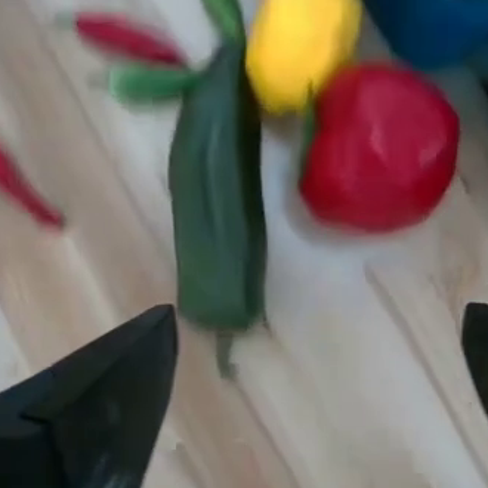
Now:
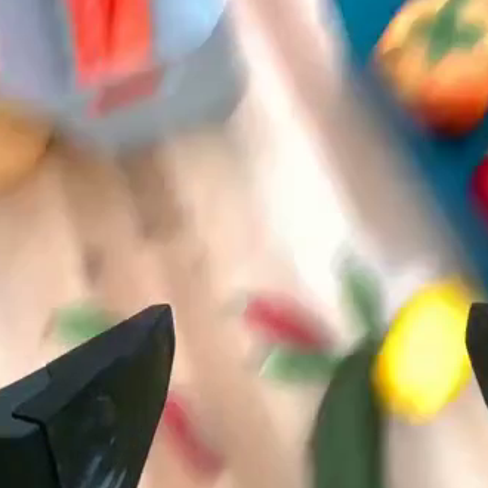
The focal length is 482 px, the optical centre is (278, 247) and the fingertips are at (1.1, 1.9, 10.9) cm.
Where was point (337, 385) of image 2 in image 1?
[196, 96]
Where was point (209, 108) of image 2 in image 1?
out of view
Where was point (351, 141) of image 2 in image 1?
out of view
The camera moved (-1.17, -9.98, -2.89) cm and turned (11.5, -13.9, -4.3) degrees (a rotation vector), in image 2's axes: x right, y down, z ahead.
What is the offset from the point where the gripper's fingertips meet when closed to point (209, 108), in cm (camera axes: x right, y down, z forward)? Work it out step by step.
Same point in image 1: out of view, so can't triangulate
Depth ≈ 32.0 cm
Right of the camera = (x - centre x) * depth / focal length = (209 - 278) * 32.0 / 482 = -4.6 cm
Down from the camera = (y - centre y) * depth / focal length = (108 - 247) * 32.0 / 482 = -9.2 cm
Offset = (right, down, depth) - fingertips = (-4.6, -9.2, 32.0) - (1.1, 1.9, 10.9) = (-5.7, -11.1, 21.1) cm
Would the fingertips close on that exact spot? no
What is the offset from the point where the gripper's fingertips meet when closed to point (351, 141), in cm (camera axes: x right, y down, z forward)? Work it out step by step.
Same point in image 1: out of view, so can't triangulate
Depth ≈ 31.3 cm
Right of the camera = (x - centre x) * depth / focal length = (351 - 278) * 31.3 / 482 = 4.7 cm
Down from the camera = (y - centre y) * depth / focal length = (141 - 247) * 31.3 / 482 = -6.9 cm
Offset = (right, down, depth) - fingertips = (4.7, -6.9, 31.3) - (1.1, 1.9, 10.9) = (3.6, -8.8, 20.4) cm
Would the fingertips close on that exact spot? no
